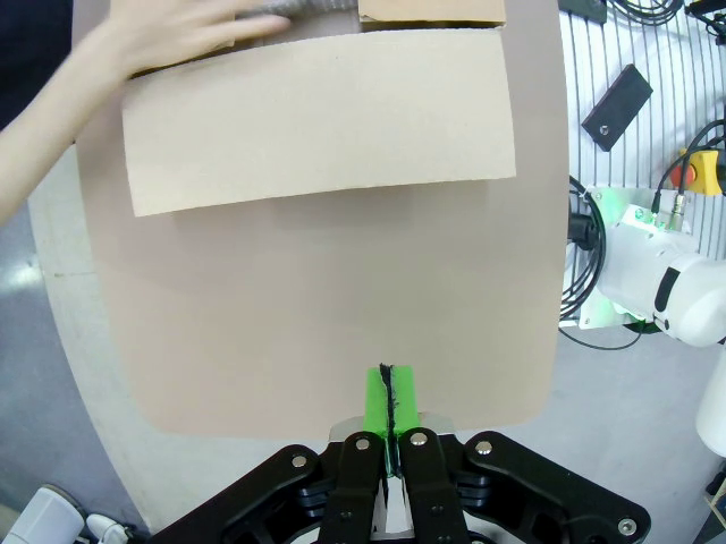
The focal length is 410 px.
**What's the distance to the desk located at (318, 306) from the camera position? I need it in metres. No need to be exact. Tell me briefly.**
0.48 meters, roughly.

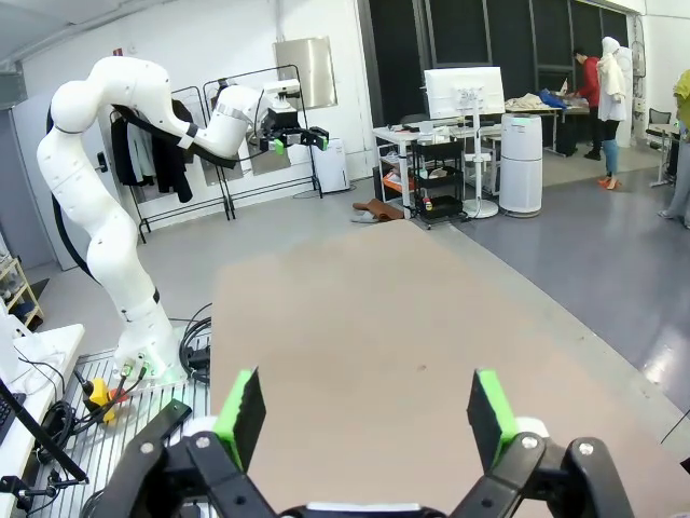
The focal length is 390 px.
**What's the distance to the bare counter located at (368, 325) from the camera position? I need it in metres. No need to be exact. Tell me briefly.**
0.73 meters, roughly.

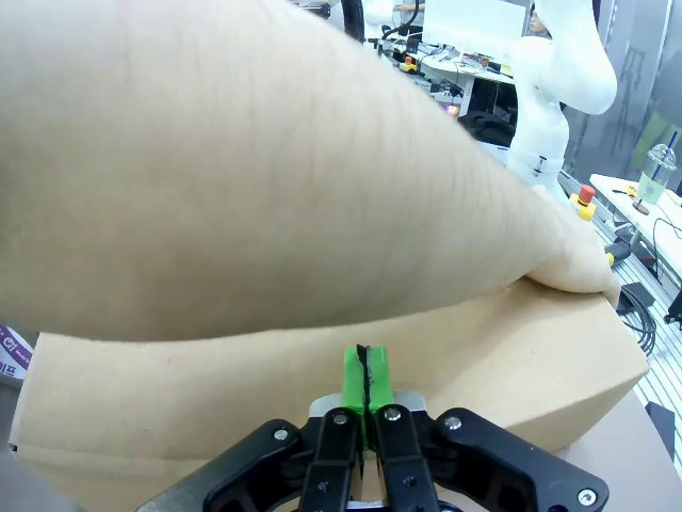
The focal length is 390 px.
**What's the distance to the spot at pixel (620, 431) from the camera position? I need it in metres. No need to be exact. Tell me briefly.**
0.25 meters, roughly.

